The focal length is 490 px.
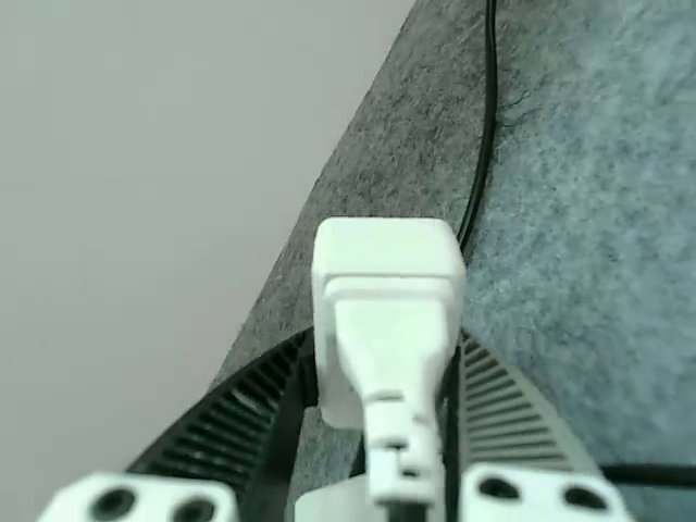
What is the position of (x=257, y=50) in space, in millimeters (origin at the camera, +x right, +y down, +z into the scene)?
(-44, -101, 237)

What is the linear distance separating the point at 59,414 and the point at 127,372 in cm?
3.9

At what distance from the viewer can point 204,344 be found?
0.28m

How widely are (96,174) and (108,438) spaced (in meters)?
0.15

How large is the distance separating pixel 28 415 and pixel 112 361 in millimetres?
48

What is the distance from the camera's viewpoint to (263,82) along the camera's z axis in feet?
0.80

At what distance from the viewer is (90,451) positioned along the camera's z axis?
0.904ft

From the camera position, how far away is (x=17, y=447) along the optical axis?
0.26 meters

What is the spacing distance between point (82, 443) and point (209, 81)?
205mm

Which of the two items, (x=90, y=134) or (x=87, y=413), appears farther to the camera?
(x=87, y=413)

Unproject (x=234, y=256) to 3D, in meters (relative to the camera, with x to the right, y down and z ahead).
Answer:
(-0.062, -0.003, 0.268)

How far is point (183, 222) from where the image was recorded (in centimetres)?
25.1

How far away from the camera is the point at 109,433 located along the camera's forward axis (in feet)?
0.90

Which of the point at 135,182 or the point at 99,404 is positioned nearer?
the point at 135,182

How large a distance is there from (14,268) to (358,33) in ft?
0.66

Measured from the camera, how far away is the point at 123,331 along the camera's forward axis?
0.848 ft

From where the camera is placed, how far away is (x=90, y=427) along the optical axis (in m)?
0.27

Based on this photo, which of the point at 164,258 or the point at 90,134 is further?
the point at 164,258

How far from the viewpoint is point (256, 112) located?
0.25m

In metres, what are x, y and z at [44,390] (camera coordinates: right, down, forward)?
(-0.155, 0.066, 0.251)
